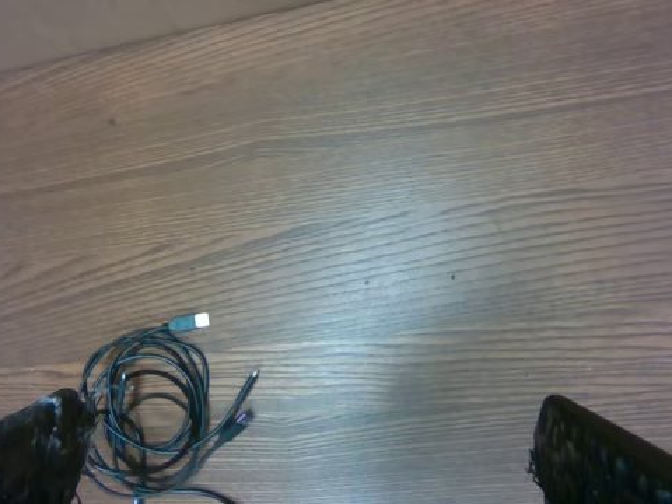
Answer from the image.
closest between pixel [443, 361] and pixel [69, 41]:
Pixel [443, 361]
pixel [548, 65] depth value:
46.6 centimeters
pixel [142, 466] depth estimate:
46.2 centimeters
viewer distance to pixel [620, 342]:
41.9 centimeters
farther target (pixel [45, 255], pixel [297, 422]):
Pixel [45, 255]
